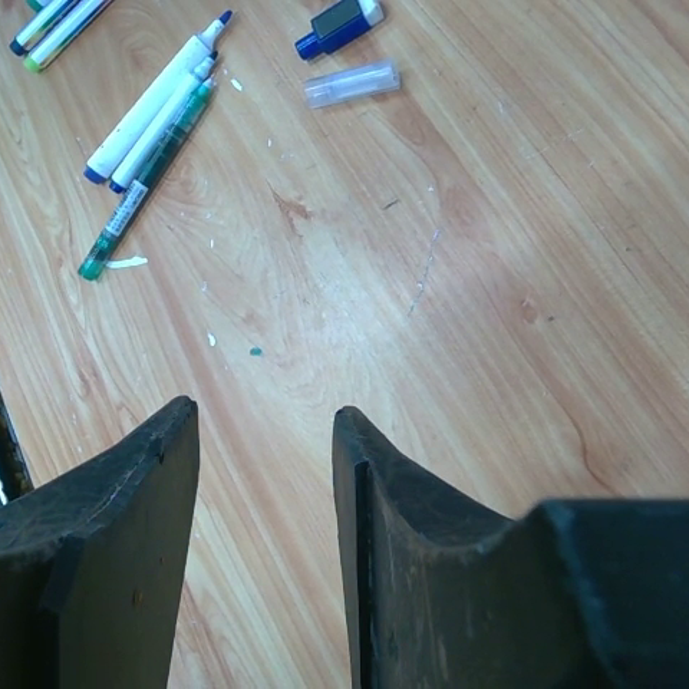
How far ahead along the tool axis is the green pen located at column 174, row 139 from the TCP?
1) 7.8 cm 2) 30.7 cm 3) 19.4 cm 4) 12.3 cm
3)

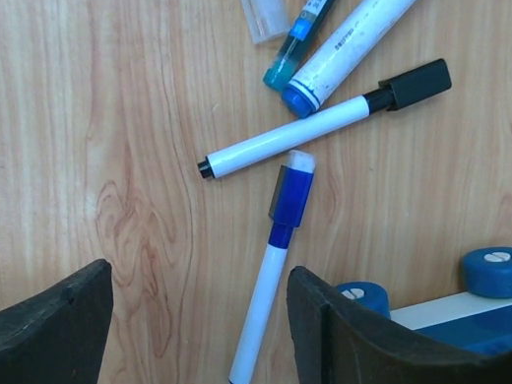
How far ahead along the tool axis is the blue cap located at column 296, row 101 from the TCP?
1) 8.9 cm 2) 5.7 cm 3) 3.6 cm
2)

